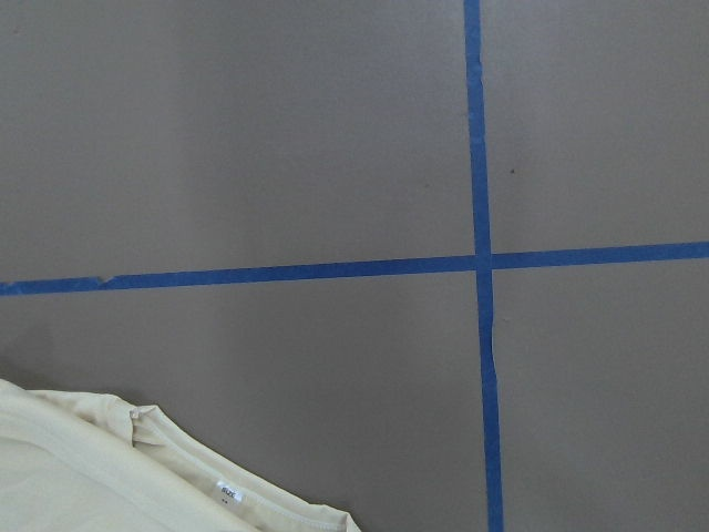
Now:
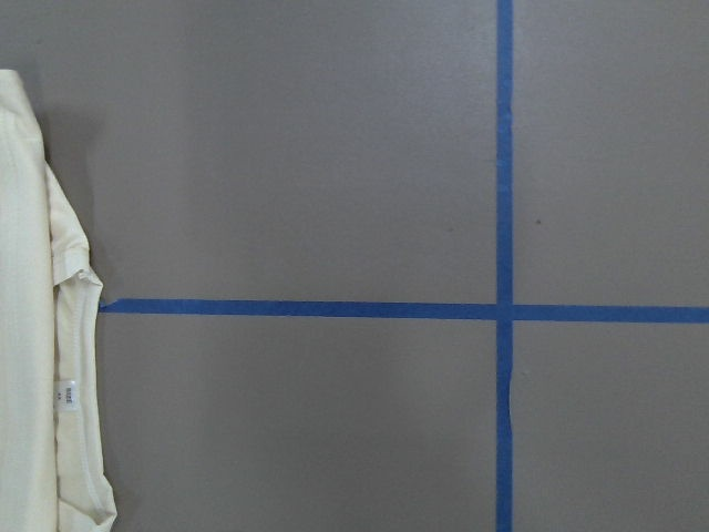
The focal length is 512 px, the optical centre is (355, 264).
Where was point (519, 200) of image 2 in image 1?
[492, 151]
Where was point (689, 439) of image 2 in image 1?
[668, 372]
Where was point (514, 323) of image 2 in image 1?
[493, 272]
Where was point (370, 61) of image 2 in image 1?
[338, 23]
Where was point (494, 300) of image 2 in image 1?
[473, 251]
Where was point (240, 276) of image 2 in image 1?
[228, 245]
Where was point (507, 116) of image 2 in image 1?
[477, 69]
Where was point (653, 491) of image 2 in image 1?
[634, 423]
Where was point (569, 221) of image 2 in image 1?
[543, 168]
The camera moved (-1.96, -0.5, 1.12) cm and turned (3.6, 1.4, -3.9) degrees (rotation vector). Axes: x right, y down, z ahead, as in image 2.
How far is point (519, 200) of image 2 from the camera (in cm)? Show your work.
Same point in image 1: (492, 151)
Lens distortion: small
Without the rotation = (492, 151) rotated by (-3.6, -1.4, 3.9) degrees = (483, 194)
Shift in x = 483 − 519 = -36 px
Pixels from centre = 483 − 355 = 128 px
Depth = (focal length × move right − pixels from centre × move ahead) ÷ shift = (512 × (-1.96) − 128 × 1.12) ÷ (-36) = (-1003.52 − 143.36) ÷ (-36) = -1146.88 ÷ (-36) = 31.9 cm
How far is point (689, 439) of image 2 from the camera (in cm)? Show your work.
Same point in image 1: (668, 372)
Lens distortion: small
Without the rotation = (668, 372) rotated by (-3.6, -1.4, 3.9) degrees = (647, 425)
Shift in x = 647 − 689 = -42 px
Pixels from centre = 647 − 355 = 292 px
Depth = (focal length × move right − pixels from centre × move ahead) ÷ shift = (512 × (-1.96) − 292 × 1.12) ÷ (-42) = (-1003.52 − 327.04) ÷ (-42) = -1330.56 ÷ (-42) = 31.7 cm
